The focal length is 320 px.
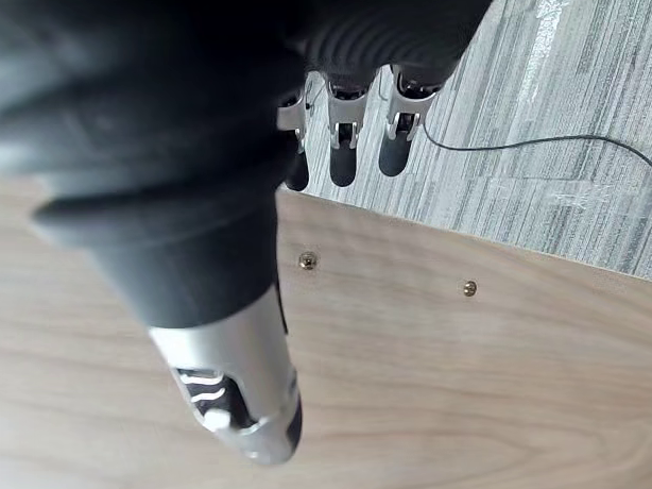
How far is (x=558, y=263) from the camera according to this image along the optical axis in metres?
0.209

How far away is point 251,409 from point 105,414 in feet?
0.303

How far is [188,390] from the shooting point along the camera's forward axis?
0.065 m

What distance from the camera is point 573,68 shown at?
2.687 ft

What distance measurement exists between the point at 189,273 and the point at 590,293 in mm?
262

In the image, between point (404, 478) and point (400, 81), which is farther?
point (404, 478)

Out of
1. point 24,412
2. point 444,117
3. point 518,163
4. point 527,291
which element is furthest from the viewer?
point 444,117

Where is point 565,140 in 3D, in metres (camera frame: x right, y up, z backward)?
(0.572, 0.247, -0.806)

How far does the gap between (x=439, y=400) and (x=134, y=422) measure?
0.157m

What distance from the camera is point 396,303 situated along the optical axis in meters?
0.169

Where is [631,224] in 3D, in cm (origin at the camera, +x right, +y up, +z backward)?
(60.1, 3.8, -65.8)

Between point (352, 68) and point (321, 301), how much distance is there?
0.343 feet

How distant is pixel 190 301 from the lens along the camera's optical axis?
5.5 centimetres

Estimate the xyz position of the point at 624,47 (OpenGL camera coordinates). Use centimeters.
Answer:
(64.7, 42.7, -72.3)

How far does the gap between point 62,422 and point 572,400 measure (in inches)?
11.64

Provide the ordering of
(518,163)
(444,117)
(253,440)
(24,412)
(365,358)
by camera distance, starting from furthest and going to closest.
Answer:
1. (444,117)
2. (518,163)
3. (365,358)
4. (24,412)
5. (253,440)

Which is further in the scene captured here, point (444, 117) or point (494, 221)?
point (444, 117)

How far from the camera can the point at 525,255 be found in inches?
7.87

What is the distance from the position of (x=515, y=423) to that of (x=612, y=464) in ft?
0.397

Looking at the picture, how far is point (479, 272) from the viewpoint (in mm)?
187

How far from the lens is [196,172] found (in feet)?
0.161

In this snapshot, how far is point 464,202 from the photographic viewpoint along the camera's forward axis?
105.3cm

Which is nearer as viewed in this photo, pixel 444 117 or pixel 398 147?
pixel 398 147
